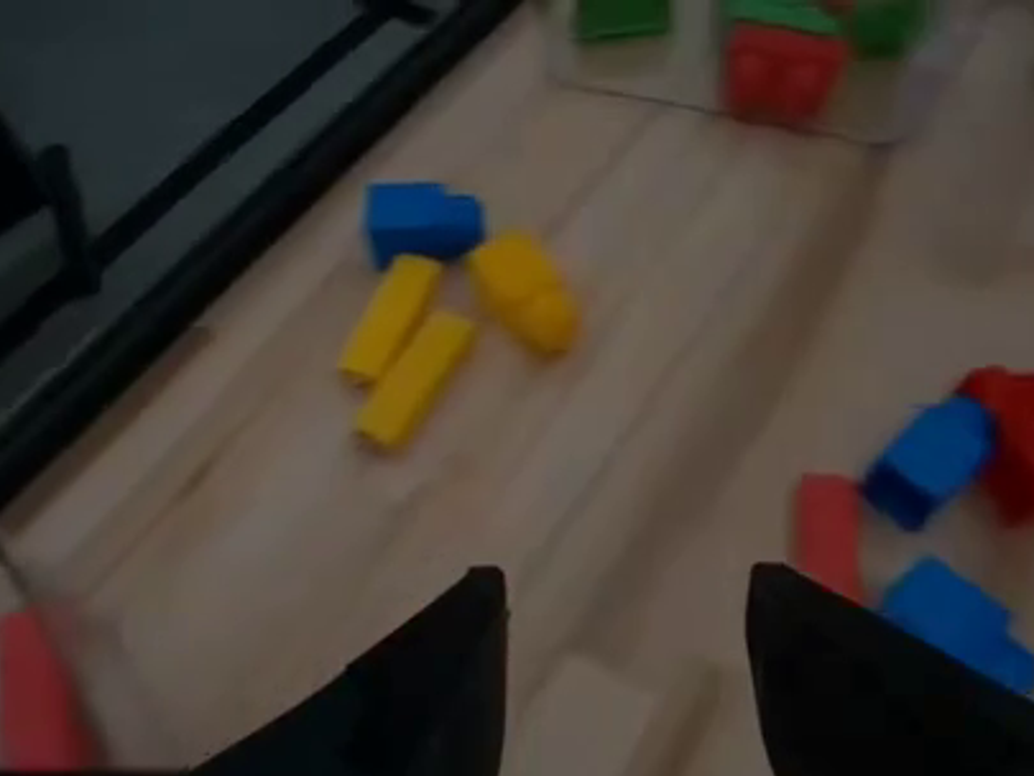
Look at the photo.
Now find how far the red block located at (825, 493) is from the small blue block located at (933, 458). Use mm. Answer in JSON. Answer: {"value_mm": 45}
the small blue block located at (933, 458), width
Use mm. Answer in JSON. Answer: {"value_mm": 32}
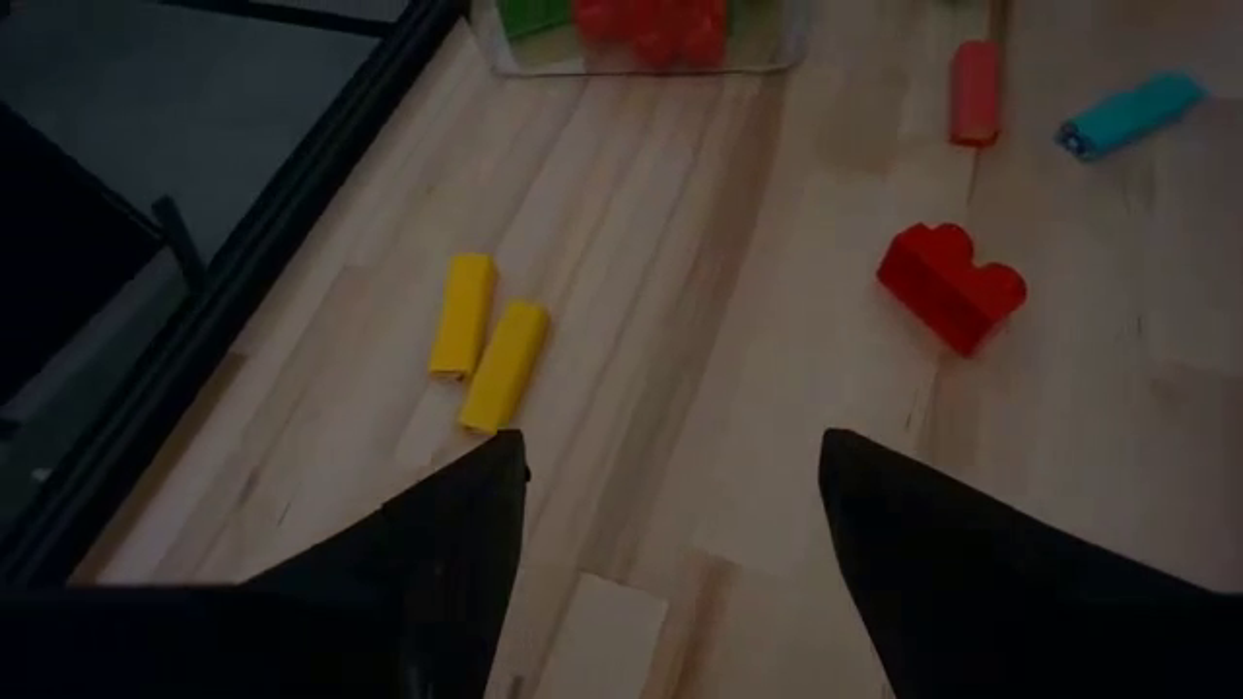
Now find how far the small blue block located at (1146, 107) is from the red block located at (964, 298). Use mm. Answer in JSON. Answer: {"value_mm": 187}
the red block located at (964, 298), width
Use mm. Answer in JSON. Answer: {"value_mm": 38}
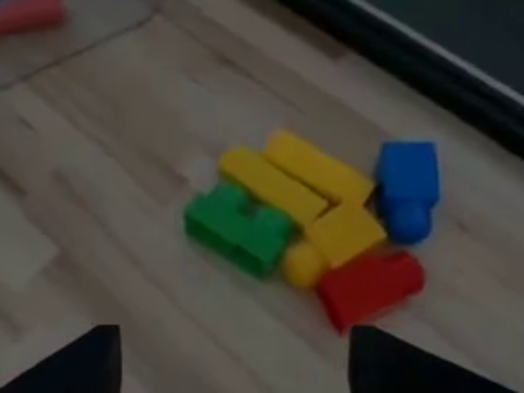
Now find how far the yellow brick located at (296, 157) is from the red block located at (377, 280). Use mm. Answer in JSON. Answer: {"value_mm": 101}
